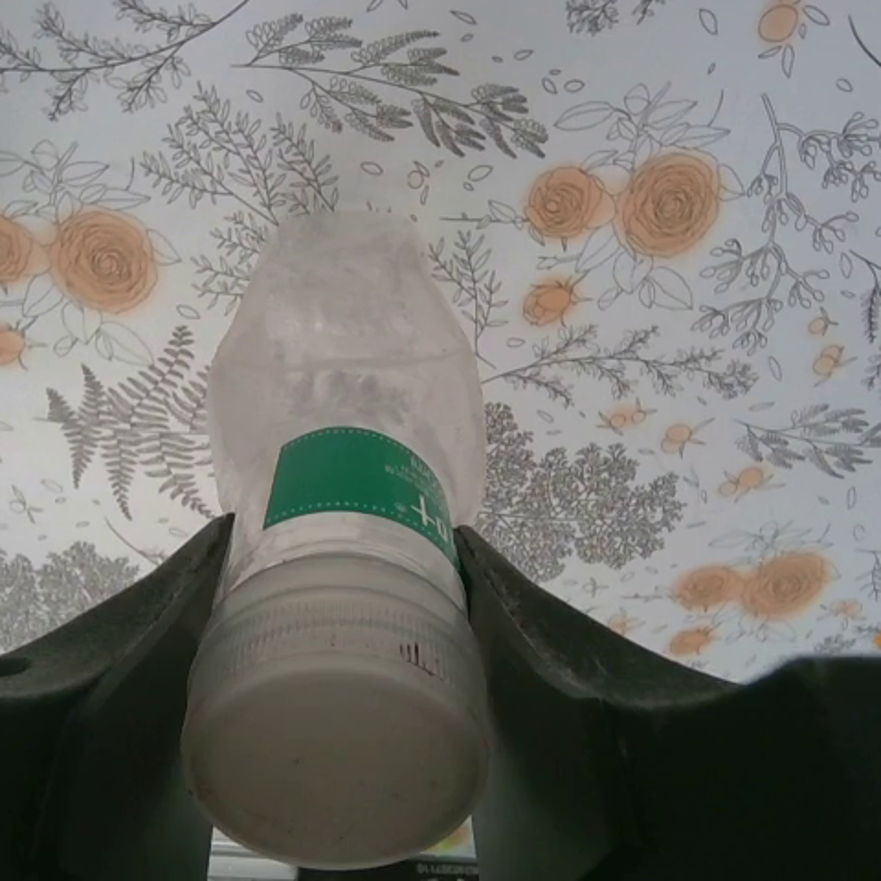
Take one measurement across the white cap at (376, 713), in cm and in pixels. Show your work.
True span ≈ 3.7 cm
Endpoints: (188, 713), (485, 713)
Apparent span = 485 - 188 = 297 px
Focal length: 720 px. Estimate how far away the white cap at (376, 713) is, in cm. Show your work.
Depth = focal length × true span / apparent span = 720 × 3.7 / 297 = 9.0 cm
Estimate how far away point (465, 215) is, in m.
0.271
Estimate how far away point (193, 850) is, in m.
0.101
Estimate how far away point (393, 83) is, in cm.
24.7
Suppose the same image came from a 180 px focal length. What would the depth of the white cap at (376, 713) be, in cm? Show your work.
Depth = focal length × true span / apparent span = 180 × 3.7 / 297 = 2.2 cm
